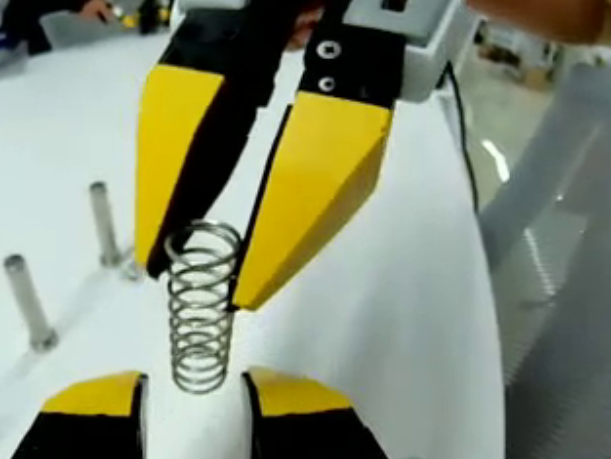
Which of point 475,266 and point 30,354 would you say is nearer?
point 30,354

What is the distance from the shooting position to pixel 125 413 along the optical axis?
8.3 centimetres

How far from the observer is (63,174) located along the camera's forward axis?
351mm

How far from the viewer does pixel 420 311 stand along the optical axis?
0.246 m

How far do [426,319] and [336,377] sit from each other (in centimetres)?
7.2

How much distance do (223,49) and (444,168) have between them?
0.373 meters

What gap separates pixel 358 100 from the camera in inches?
3.24

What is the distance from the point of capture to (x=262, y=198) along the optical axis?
0.080 meters

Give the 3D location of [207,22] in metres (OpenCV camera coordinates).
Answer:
(-0.023, -0.053, 0.094)

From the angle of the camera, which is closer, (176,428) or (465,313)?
(176,428)

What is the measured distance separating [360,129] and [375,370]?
0.524 ft

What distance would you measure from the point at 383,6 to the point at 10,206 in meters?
0.342

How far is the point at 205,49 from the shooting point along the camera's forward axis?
0.091 metres

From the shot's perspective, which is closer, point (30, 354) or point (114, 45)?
point (30, 354)

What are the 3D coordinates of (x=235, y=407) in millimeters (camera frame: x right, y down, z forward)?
(-28, 84, 180)

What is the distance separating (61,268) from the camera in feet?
0.786

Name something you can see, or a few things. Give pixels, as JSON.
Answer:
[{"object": "spring", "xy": [202, 323]}]

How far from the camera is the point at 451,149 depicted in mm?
474
